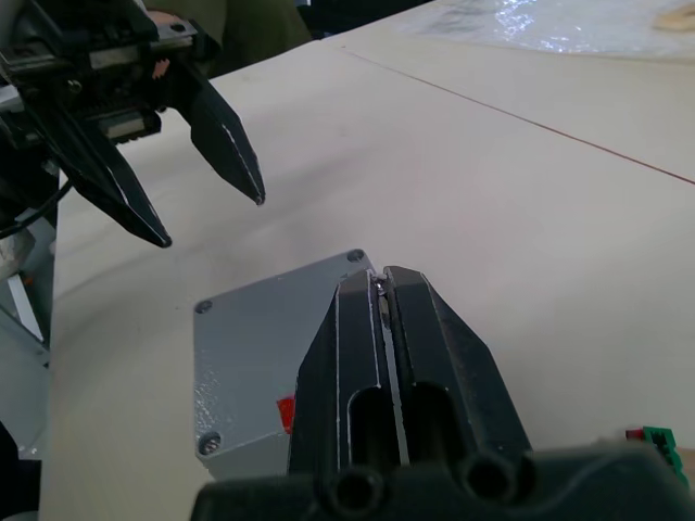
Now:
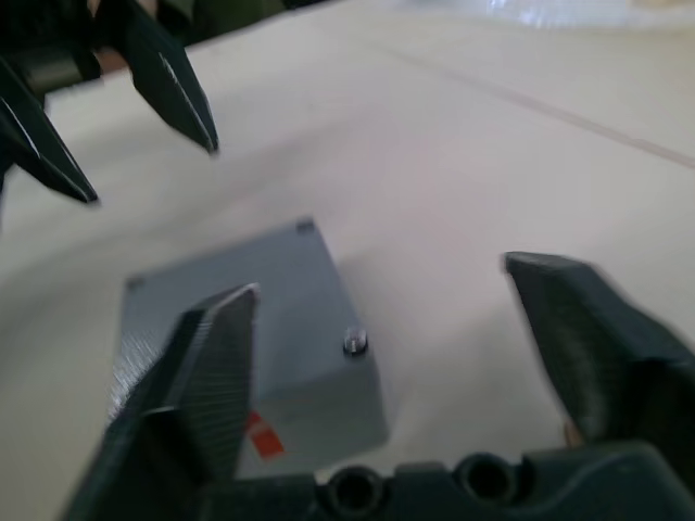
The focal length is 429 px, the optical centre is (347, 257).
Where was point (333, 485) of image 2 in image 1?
on the gripper
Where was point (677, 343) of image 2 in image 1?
on the gripper
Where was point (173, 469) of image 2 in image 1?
on the gripper
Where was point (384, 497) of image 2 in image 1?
on the gripper
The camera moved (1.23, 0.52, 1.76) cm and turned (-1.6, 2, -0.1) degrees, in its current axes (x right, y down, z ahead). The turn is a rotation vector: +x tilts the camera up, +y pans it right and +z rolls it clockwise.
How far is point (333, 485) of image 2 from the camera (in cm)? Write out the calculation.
Match in image 1: it moves with the camera, so can't triangulate
Estimated depth: about 6.0 cm
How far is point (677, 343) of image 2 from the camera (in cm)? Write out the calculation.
Match in image 1: it moves with the camera, so can't triangulate
Estimated depth: about 6.3 cm
